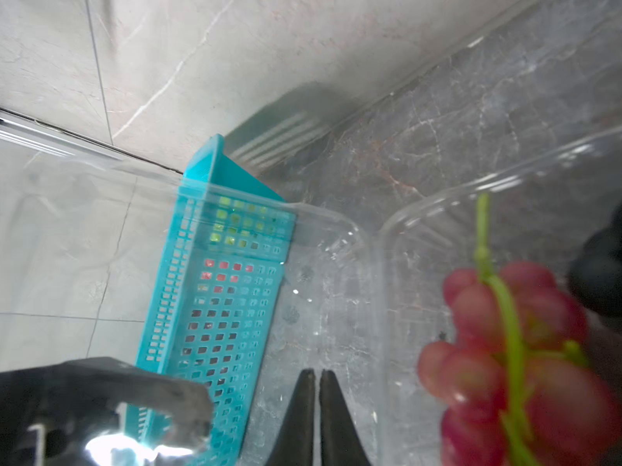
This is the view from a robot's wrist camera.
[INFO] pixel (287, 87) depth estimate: 27.0 centimetres
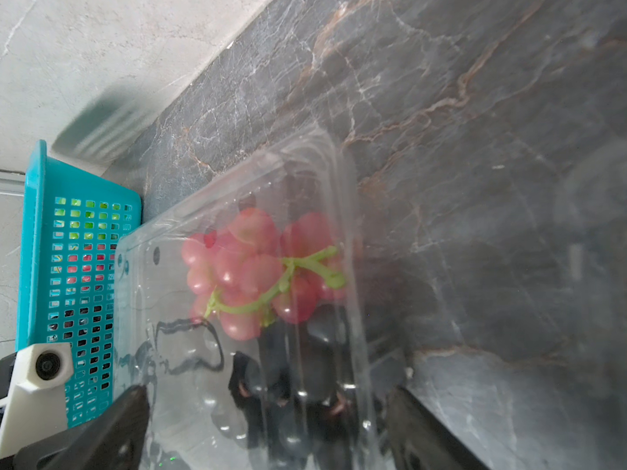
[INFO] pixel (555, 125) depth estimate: 10.7 centimetres
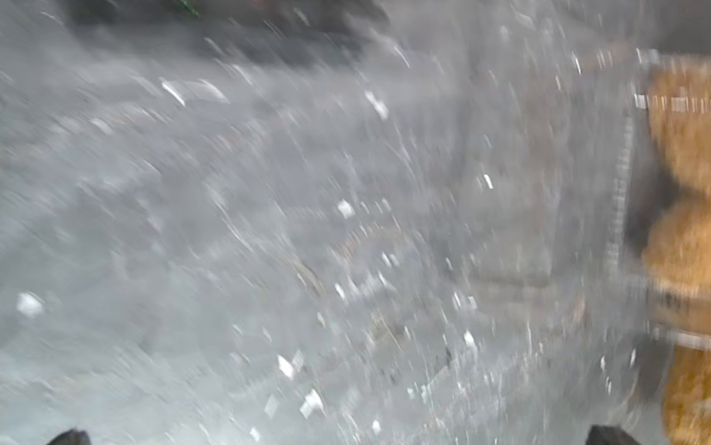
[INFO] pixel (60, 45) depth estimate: 17.3 centimetres
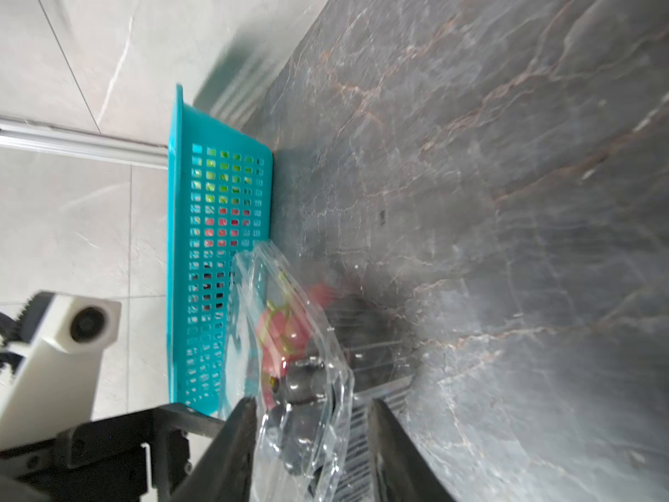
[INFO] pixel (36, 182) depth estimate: 47.3 centimetres
